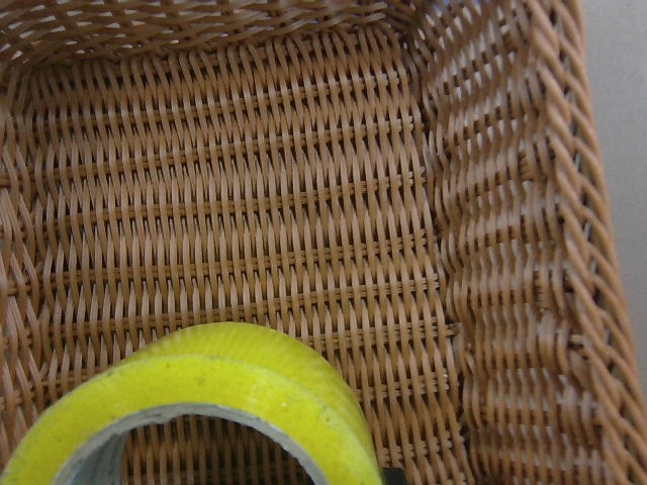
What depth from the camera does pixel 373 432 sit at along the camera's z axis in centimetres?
19.4

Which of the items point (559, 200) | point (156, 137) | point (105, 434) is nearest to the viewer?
point (105, 434)

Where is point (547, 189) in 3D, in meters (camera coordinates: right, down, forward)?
(0.073, -0.018, 0.153)

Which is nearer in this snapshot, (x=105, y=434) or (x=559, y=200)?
(x=105, y=434)

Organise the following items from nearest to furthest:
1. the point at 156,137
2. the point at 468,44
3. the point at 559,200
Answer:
the point at 559,200 < the point at 468,44 < the point at 156,137

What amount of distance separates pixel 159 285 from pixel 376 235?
0.311 feet

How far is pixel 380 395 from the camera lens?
194 mm

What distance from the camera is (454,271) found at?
194 mm

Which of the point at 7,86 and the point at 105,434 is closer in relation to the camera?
the point at 105,434

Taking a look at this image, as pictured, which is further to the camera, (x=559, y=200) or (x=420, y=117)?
(x=420, y=117)

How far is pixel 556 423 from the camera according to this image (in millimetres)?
156

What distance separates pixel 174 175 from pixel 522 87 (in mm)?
142

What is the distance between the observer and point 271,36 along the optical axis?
208mm

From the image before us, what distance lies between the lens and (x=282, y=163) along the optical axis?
0.676 ft

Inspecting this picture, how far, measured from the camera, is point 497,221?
6.81 inches

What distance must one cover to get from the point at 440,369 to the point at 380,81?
4.96 inches

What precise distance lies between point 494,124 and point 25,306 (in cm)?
19.7

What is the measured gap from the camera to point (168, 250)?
201mm

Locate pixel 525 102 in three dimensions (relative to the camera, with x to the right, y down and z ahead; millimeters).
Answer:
(68, -49, 160)

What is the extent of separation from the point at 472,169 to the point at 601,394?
89mm

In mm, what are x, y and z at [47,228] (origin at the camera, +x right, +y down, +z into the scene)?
(-117, -7, 199)

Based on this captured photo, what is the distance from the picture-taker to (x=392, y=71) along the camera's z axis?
8.16 inches

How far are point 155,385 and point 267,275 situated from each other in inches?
3.59
